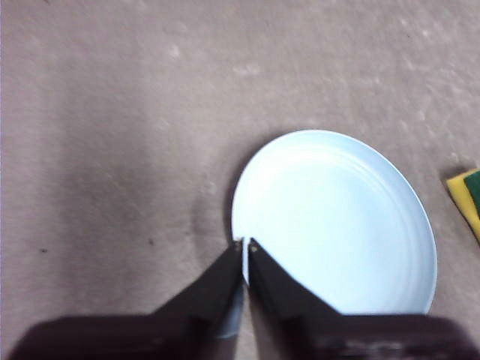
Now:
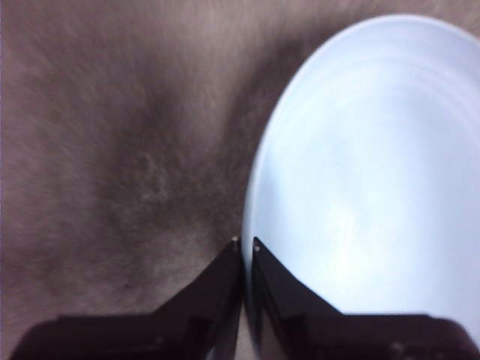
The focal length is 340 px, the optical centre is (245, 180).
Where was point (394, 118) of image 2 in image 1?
[334, 175]
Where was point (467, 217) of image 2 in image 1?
[376, 236]
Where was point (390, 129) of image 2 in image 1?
[332, 180]
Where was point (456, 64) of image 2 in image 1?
[366, 152]
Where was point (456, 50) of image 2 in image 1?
[366, 145]
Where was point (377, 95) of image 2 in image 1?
[325, 161]
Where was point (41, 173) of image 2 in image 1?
[151, 170]
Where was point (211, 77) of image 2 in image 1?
[240, 140]
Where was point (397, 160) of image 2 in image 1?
[336, 196]
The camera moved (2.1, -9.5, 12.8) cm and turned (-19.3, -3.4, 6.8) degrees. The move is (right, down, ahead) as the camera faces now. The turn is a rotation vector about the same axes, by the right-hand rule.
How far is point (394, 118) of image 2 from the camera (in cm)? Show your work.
In image 1: (334, 175)
Lens distortion: small
Corrected for the turn = (334, 175) rotated by (19.3, 3.4, -6.8) degrees = (355, 41)
Shift in y = 41 - 118 = -77 px
Pixels from centre = 41 - 180 = -139 px
Depth = (focal length * move down - pixels from centre * move ahead) / shift = (340 * (-9.5) - (-139) * 12.8) / (-77) = (-3230 - (-1779.2)) / (-77) = -1450.8 / (-77) = 18.8 cm
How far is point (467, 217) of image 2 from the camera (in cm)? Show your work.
In image 1: (376, 236)
Lens distortion: small
Corrected for the turn = (376, 236) rotated by (19.3, 3.4, -6.8) degrees = (400, 103)
Shift in y = 103 - 217 = -114 px
Pixels from centre = 103 - 180 = -77 px
Depth = (focal length * move down - pixels from centre * move ahead) / shift = (340 * (-9.5) - (-77) * 12.8) / (-114) = (-3230 - (-985.6)) / (-114) = -2244.4 / (-114) = 19.7 cm
